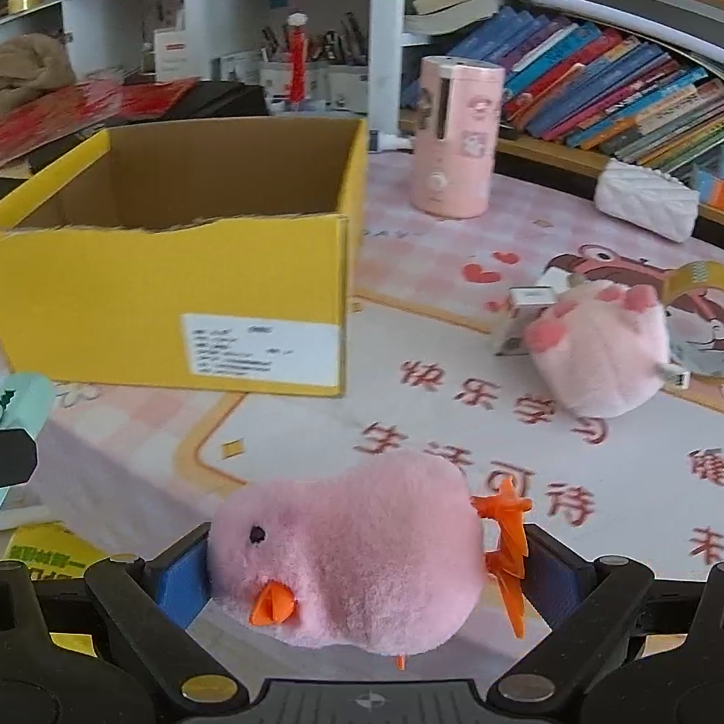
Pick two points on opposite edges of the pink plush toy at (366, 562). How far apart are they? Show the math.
True span ≈ 4.3 cm
Edges: (361, 648), (373, 458)
Span in pixels = √((373 − 361)² + (648 − 458)²) = 190 px
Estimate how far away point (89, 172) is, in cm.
38.4
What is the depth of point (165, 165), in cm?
42.6
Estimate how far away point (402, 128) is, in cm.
70.2
